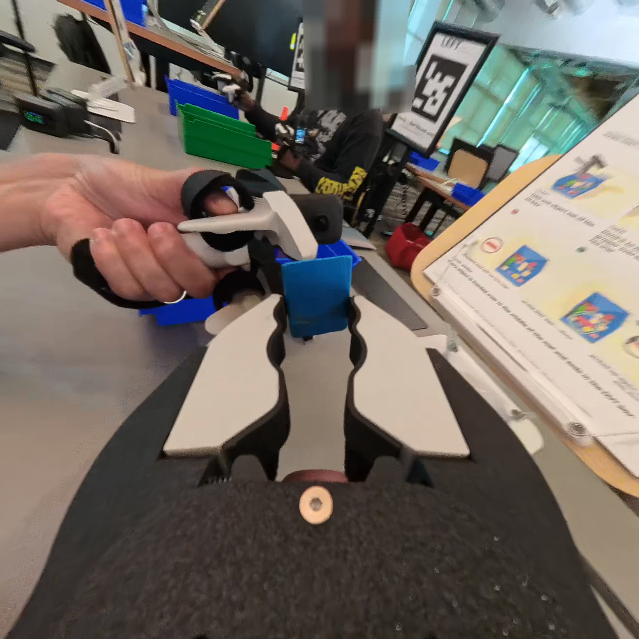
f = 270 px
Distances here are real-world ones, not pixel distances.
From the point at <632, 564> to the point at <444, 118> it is 107.3 cm.
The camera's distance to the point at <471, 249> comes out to 35.8 cm.
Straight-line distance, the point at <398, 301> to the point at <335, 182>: 76.4 cm.
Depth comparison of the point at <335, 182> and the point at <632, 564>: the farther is the point at <335, 182>.
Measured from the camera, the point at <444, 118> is 85.4 cm away.
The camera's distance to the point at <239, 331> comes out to 10.0 cm.
